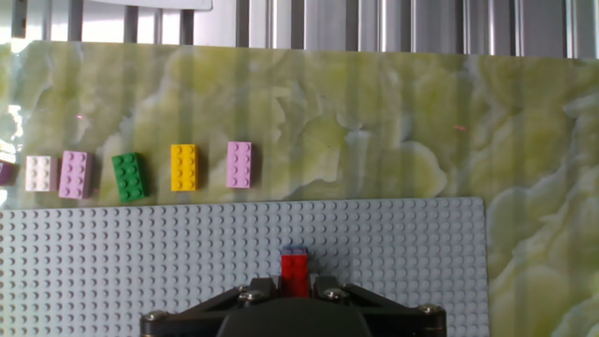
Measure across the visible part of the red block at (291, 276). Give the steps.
Real size: about 1.3 cm
Endpoints: (282, 277), (307, 275)
Apparent size = sqrt((307 - 282)^2 + (277 - 275)^2) = 25 px
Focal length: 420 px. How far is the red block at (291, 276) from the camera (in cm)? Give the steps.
Depth = focal length * real size / apparent size = 420 * 1.3 / 25 = 21.8 cm
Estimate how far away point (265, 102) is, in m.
0.30
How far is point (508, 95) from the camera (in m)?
0.30
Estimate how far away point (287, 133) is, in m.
0.30
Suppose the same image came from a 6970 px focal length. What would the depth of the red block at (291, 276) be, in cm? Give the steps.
Depth = focal length * real size / apparent size = 6970 * 1.3 / 25 = 362.4 cm
